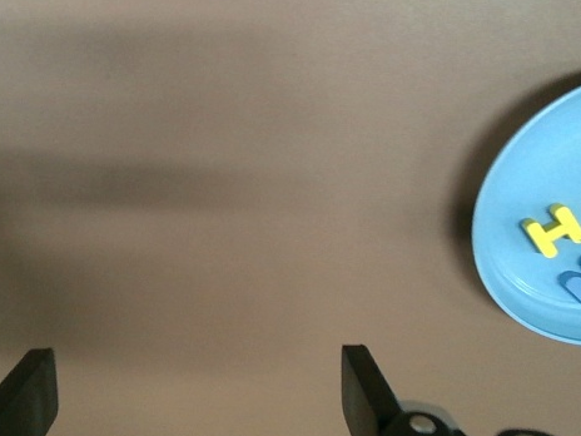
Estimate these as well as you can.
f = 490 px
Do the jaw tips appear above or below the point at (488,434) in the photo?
In the photo, the jaw tips are above the point at (488,434).
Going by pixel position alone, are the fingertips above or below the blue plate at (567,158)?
In the photo, the fingertips are below the blue plate at (567,158).
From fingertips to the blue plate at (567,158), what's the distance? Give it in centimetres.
Close to 29.3 centimetres.
